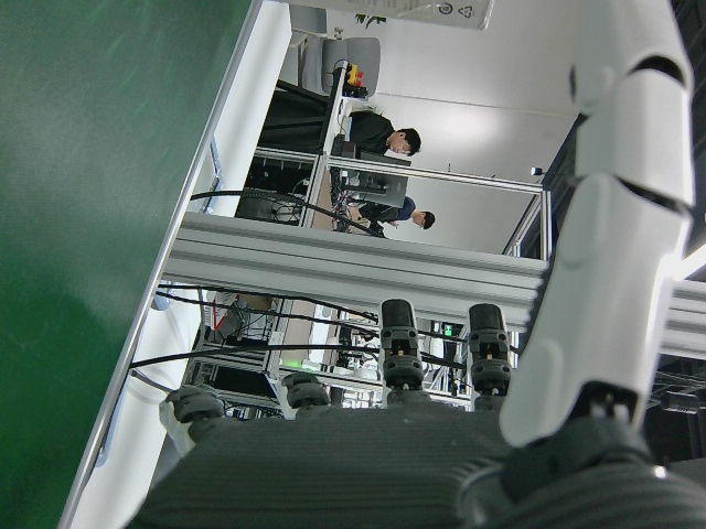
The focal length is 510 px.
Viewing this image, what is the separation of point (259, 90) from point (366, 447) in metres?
1.314

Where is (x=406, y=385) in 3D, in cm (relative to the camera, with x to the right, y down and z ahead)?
(2.6, 6.0, 26.2)

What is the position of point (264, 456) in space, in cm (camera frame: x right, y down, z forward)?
(-2.1, 4.4, 11.9)

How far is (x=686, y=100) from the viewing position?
13.0 cm

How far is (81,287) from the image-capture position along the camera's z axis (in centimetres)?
21.8

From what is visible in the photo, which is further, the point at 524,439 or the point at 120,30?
the point at 120,30

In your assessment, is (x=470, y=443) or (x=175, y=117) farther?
(x=175, y=117)

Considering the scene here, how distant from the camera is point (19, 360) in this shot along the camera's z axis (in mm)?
185

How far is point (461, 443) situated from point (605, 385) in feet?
0.110

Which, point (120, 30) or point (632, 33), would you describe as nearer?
point (632, 33)

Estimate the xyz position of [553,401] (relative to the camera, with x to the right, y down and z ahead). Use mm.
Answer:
(38, 25, 97)

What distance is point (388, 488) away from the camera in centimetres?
10.0

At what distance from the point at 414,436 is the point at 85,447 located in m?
0.191

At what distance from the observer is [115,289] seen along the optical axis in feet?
0.811

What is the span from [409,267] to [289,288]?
0.345 feet

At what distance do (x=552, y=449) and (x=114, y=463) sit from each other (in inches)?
36.31

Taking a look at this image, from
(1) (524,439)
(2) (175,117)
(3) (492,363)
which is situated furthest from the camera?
(2) (175,117)

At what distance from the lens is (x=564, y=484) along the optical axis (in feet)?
0.255

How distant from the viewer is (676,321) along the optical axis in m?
0.422

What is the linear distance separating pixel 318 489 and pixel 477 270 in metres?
0.353

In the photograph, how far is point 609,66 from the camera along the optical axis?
0.449 ft

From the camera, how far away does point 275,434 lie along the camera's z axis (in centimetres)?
13.3

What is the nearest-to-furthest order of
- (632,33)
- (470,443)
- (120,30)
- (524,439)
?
(524,439)
(470,443)
(632,33)
(120,30)
